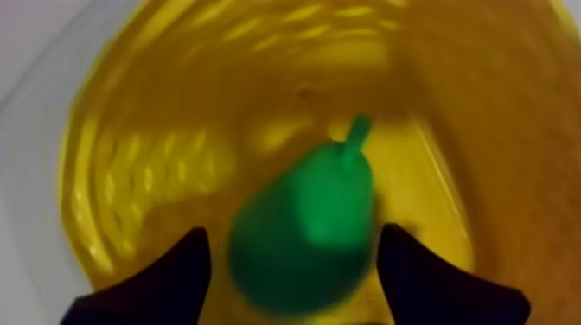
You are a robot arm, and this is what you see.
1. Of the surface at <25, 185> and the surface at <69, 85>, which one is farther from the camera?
The surface at <25, 185> sits farther back.
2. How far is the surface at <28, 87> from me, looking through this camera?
Maybe 29.4 cm.
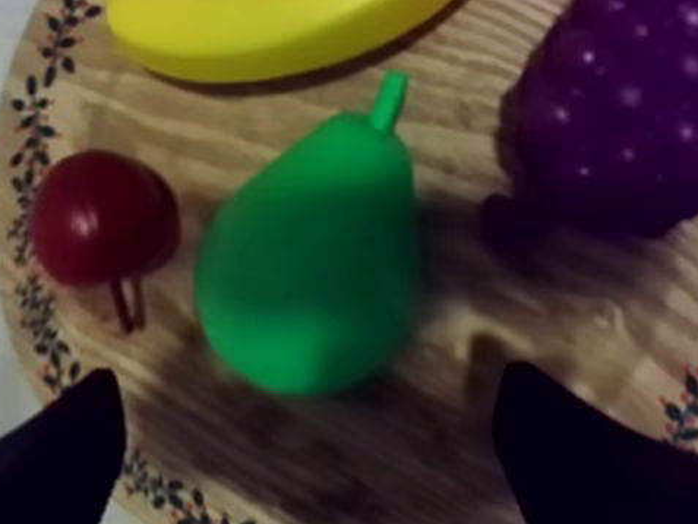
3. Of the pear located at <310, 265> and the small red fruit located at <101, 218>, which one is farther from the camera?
The small red fruit sits farther back.
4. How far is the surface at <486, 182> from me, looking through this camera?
Maybe 19.3 cm.
